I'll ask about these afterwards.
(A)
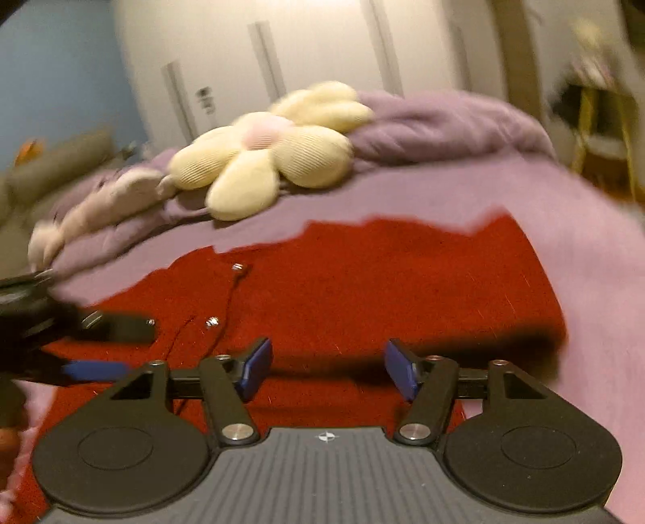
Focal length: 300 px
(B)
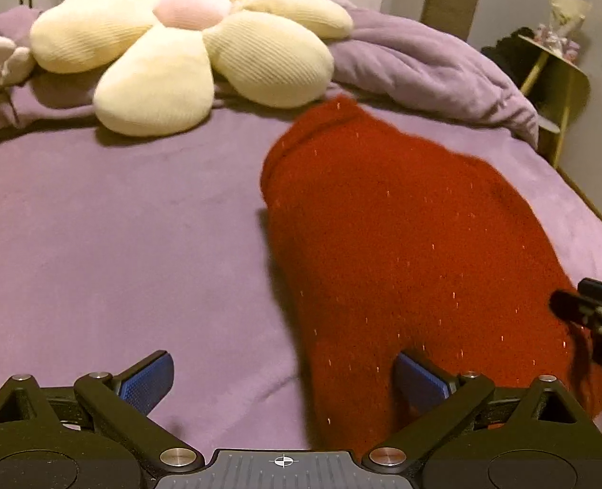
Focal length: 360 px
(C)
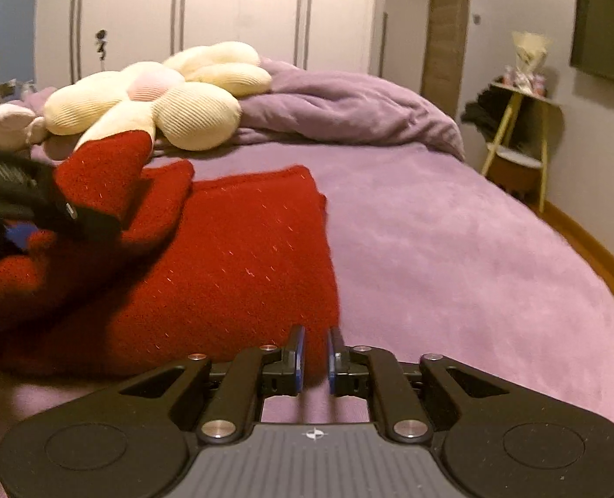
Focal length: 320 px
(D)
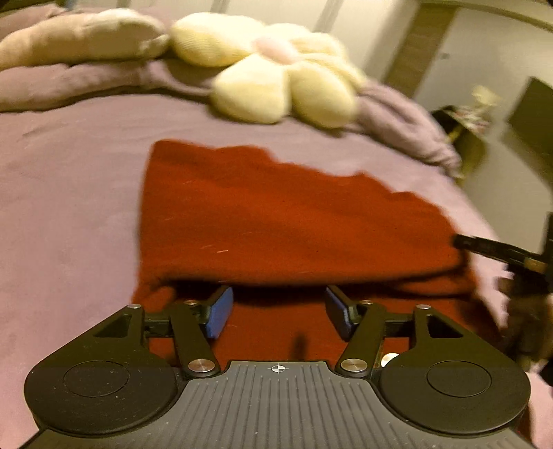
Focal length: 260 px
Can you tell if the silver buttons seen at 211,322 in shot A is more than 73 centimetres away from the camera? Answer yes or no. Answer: no
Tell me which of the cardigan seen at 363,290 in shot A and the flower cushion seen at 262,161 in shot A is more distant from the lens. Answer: The flower cushion, I'd say.
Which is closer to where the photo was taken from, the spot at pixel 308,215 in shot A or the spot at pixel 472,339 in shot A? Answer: The closer one is the spot at pixel 472,339 in shot A.
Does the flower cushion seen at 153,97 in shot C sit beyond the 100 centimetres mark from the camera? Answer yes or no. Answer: no
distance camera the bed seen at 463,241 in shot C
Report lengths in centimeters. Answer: Close to 31.5 centimetres.
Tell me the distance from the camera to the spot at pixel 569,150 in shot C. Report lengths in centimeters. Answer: That's 141.5 centimetres.
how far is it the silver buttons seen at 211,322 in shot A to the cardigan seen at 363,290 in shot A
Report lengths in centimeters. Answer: About 16.5 centimetres, straight-line.
